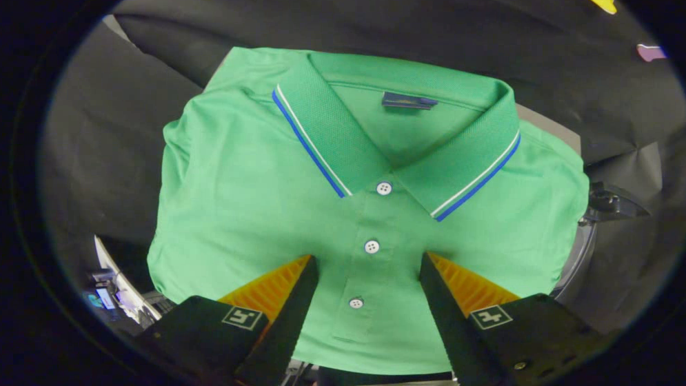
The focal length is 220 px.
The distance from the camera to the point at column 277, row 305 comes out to 9 cm.
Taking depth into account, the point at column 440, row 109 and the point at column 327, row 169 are 8 cm apart.
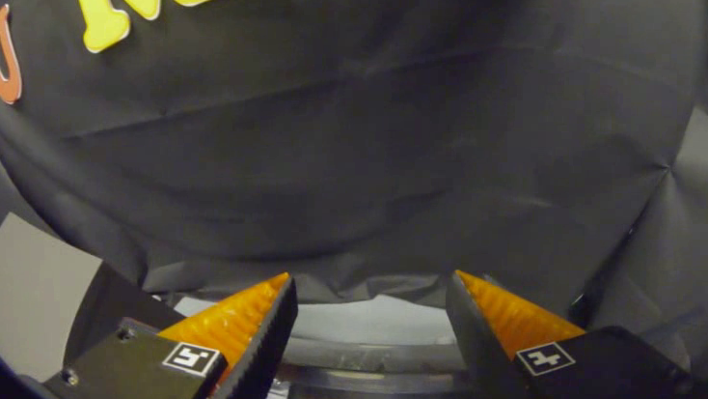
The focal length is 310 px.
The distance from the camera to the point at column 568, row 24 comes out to 25 cm.
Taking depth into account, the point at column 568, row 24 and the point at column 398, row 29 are 22 cm apart.
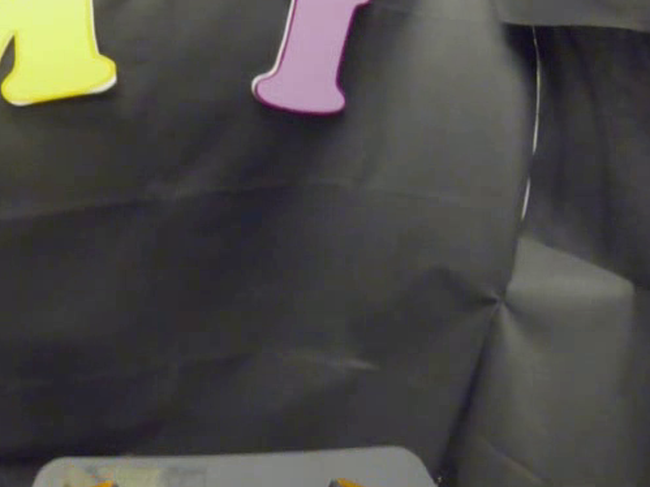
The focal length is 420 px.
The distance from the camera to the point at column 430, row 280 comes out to 64 cm.
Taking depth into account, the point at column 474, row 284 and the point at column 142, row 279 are 50 cm apart.
